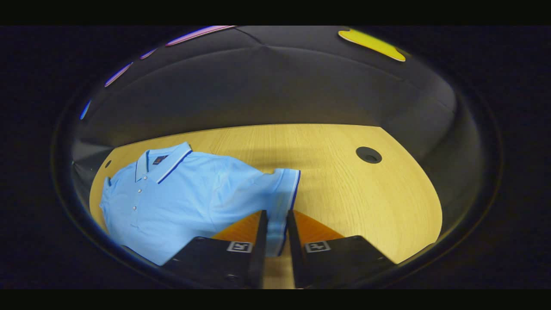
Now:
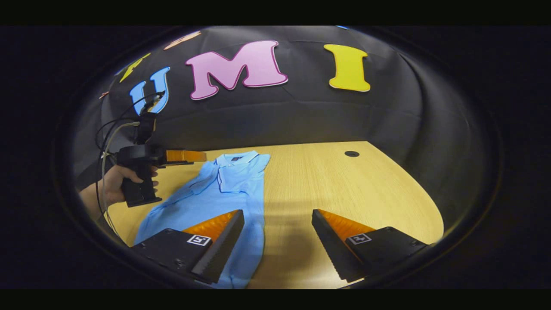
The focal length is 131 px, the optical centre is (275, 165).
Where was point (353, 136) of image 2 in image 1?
[368, 120]
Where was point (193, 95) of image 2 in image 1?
out of view
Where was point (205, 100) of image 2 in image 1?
out of view
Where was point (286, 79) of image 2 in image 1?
out of view
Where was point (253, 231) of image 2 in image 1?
out of view
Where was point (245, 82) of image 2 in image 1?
out of view
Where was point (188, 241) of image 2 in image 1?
on the gripper
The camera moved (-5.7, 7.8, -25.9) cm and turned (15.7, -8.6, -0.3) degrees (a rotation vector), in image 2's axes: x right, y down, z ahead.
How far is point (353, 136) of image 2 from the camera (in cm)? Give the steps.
Same point in image 1: (368, 120)
Lens distortion: too large to triangulate
Depth ≈ 51.8 cm
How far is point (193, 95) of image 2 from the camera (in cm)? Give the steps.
Same point in image 1: out of view, so can't triangulate
Depth ≈ 36.8 cm
